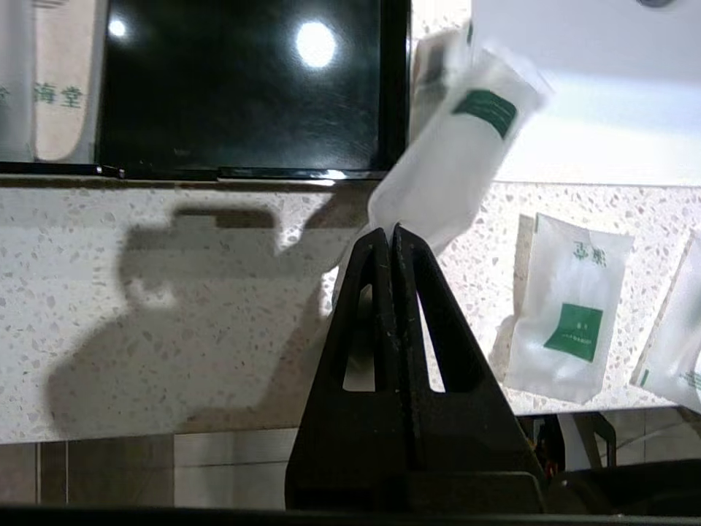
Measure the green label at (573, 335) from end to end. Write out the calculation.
Real span ≈ 2.6 cm
Edge pixels: (568, 353), (583, 306)
Span in the image = √((583 - 568)² + (353 - 306)²) = 49 px
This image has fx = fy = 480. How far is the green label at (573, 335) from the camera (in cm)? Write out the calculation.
Distance = focal length × real span / span in the image = 480 × 2.6 / 49 = 25.5 cm
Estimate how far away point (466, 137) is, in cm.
16.3
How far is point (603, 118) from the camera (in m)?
0.411
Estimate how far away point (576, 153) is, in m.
0.408
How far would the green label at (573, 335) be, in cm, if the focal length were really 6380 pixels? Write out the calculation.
Distance = focal length × real span / span in the image = 6380 × 2.6 / 49 = 338.5 cm
